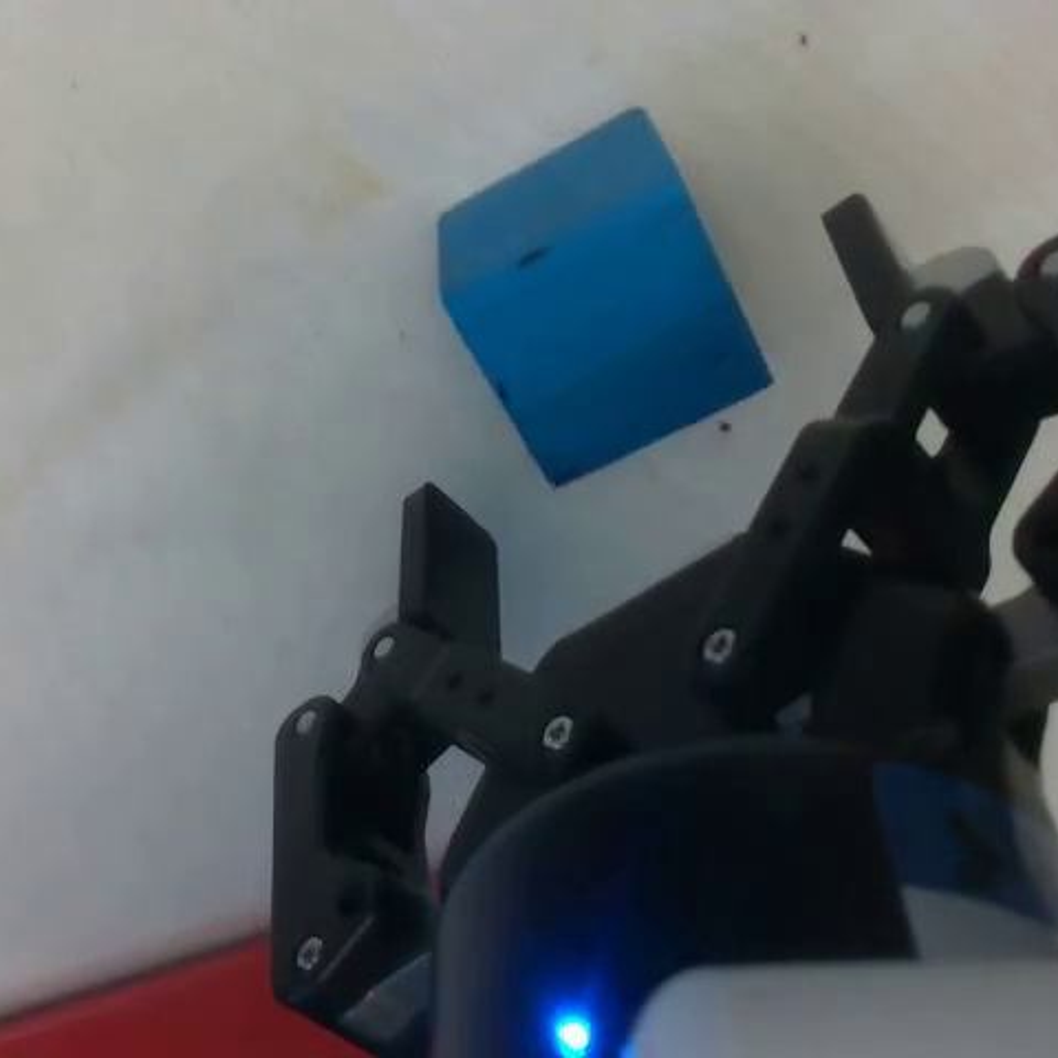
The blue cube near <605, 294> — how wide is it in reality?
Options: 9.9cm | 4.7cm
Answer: 4.7cm
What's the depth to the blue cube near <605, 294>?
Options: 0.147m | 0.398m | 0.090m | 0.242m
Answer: 0.242m
